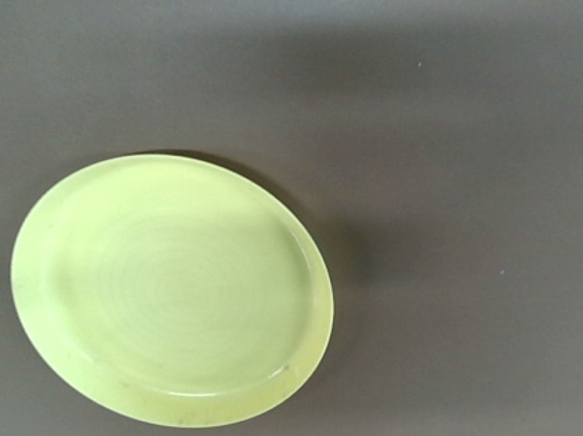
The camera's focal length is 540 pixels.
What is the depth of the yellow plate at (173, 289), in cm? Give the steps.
Physical span ≈ 18.5 cm
Edge pixels: (13, 290), (330, 290)
Apparent span = 330 - 13 = 317 px
Depth = focal length * physical span / apparent span = 540 * 18.5 / 317 = 31.5 cm
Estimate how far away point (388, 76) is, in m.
0.272
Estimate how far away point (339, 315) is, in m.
0.337
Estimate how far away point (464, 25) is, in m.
0.262
